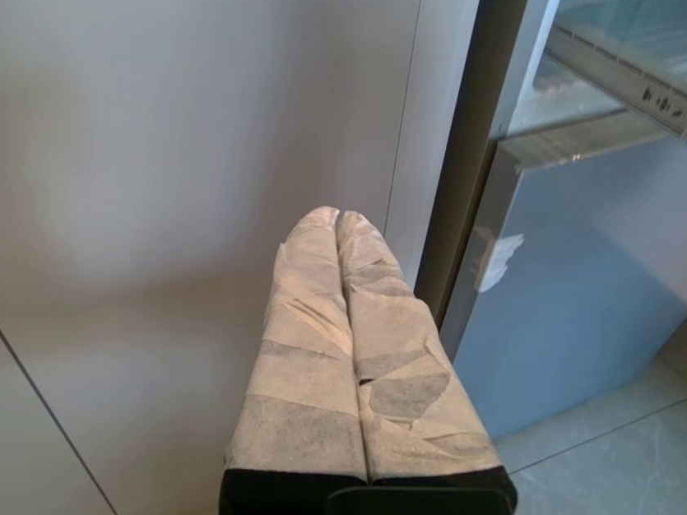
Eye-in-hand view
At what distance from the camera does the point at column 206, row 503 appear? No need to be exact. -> 102 cm.
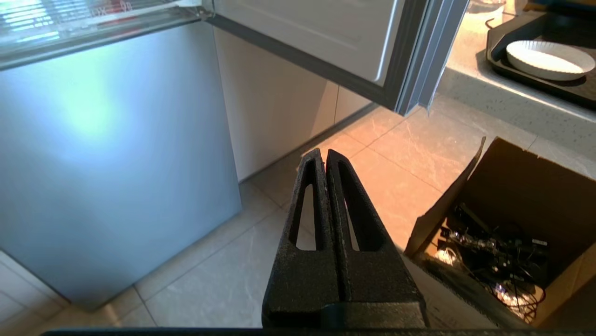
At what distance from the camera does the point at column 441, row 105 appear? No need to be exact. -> 188 cm.
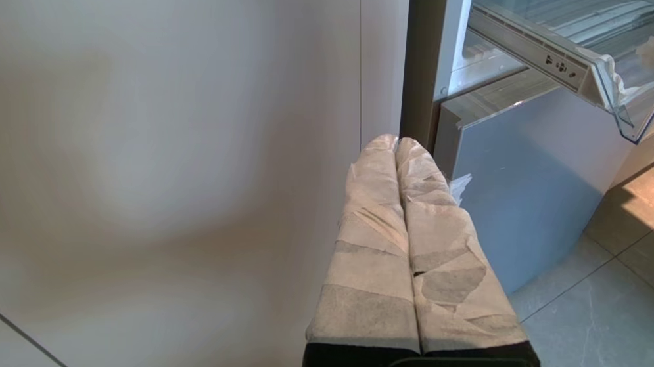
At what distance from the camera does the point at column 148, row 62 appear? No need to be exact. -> 38 cm.
